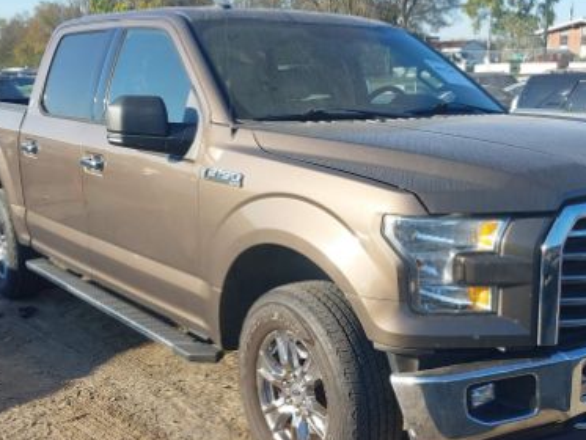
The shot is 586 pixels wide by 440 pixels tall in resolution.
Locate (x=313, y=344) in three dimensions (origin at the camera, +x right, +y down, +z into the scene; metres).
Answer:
(0.08, 0.48, 3.09)

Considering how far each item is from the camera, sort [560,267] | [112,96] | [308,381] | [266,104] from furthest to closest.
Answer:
[112,96] → [266,104] → [308,381] → [560,267]

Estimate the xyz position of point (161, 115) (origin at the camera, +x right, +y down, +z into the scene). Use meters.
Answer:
(-0.60, -0.48, 3.79)

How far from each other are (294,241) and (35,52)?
4949 cm

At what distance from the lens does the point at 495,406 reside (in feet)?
9.24

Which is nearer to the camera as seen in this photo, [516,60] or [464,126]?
[464,126]

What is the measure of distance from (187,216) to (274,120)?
61 centimetres

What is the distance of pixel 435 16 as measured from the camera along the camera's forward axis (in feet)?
142

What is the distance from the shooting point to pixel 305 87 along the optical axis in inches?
161

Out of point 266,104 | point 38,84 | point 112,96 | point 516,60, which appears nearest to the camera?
point 266,104

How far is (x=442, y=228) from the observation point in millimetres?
2767

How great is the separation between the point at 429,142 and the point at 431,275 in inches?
27.2

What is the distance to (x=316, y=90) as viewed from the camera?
13.5 feet

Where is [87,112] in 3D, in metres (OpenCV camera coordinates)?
(-1.23, -0.64, 4.99)

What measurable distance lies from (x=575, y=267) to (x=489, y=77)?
26.4 m

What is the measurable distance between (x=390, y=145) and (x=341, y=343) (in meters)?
0.81

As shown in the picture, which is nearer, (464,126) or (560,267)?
(560,267)

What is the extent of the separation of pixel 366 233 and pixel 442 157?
16.4 inches

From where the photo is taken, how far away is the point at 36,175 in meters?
5.53

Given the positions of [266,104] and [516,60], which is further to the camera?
[516,60]

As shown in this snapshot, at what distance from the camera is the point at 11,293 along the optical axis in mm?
6343

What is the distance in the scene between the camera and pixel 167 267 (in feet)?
13.6

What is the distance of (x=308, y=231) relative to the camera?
10.2ft
